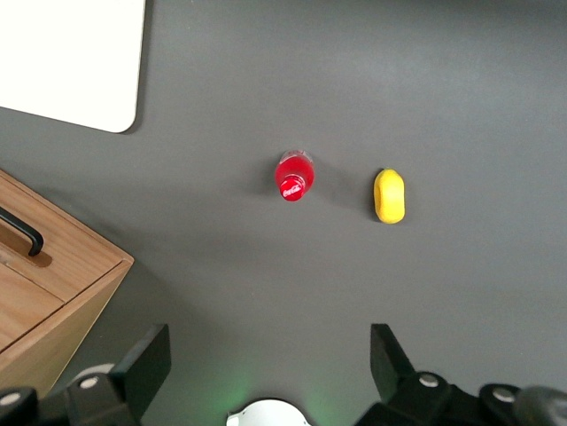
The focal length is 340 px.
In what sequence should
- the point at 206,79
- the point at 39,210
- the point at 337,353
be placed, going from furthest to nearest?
the point at 337,353
the point at 39,210
the point at 206,79

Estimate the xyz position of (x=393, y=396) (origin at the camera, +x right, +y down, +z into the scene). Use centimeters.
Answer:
(2.8, 4.8, 8.9)

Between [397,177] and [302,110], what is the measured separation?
17.6 cm

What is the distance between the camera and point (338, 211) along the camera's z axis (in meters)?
0.56

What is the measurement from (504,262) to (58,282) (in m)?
0.69

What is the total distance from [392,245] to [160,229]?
0.40 metres

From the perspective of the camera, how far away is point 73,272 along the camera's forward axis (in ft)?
1.62

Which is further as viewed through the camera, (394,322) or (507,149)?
(394,322)

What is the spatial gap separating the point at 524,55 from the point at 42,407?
2.074 ft

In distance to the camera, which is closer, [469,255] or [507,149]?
[507,149]

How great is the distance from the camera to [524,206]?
548 mm

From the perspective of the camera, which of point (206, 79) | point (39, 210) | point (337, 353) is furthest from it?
point (337, 353)

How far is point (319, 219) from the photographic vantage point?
57.1cm

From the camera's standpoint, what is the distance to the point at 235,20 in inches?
19.31

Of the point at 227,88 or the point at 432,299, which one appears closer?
the point at 227,88

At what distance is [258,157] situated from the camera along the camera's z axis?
54.6 cm

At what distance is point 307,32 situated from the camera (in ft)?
1.61

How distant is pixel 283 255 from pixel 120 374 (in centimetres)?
48.9

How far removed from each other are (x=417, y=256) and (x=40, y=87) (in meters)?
0.67

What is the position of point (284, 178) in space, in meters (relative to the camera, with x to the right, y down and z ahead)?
(-0.003, -0.039, 0.384)

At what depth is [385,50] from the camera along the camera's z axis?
493 millimetres

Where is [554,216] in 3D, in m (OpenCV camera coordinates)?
(0.434, 0.005, 0.550)

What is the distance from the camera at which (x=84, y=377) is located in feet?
0.32
